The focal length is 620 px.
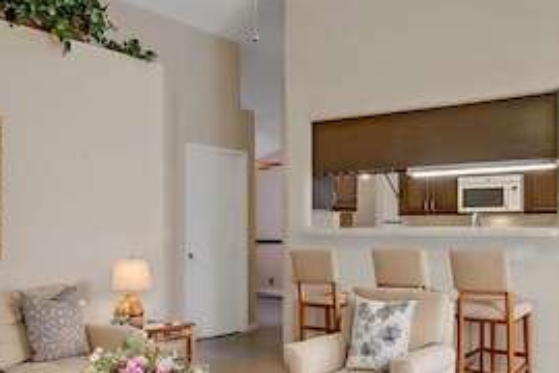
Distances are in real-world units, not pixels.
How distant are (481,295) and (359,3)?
2827 mm

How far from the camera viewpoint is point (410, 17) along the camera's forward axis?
5.19m

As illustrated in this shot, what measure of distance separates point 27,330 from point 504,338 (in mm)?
3380

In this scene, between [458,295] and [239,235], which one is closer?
[458,295]

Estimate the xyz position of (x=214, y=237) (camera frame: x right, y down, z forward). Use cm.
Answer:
(-69, 60, 710)

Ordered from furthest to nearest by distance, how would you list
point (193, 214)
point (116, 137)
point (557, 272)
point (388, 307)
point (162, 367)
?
point (193, 214)
point (116, 137)
point (557, 272)
point (388, 307)
point (162, 367)

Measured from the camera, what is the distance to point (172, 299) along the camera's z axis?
6.54 metres

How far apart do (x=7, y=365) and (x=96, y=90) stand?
7.02 ft

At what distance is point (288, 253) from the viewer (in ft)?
17.6

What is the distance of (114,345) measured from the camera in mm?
3997

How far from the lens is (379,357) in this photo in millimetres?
3254

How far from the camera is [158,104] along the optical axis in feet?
17.8

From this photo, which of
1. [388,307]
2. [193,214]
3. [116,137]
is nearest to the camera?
[388,307]

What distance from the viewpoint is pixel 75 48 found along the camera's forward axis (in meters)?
4.87

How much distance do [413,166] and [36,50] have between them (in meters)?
2.98

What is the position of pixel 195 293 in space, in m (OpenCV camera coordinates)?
(-0.88, 1.19, 6.86)

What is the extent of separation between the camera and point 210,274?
7.03 metres

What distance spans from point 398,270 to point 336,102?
6.00 ft

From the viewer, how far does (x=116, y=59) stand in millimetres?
5154

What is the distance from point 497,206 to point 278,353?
257 cm

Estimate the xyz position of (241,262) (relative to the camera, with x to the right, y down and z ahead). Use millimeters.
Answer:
(-416, 920, 7411)

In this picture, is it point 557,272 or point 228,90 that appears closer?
point 557,272

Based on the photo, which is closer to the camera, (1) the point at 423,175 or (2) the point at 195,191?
(1) the point at 423,175
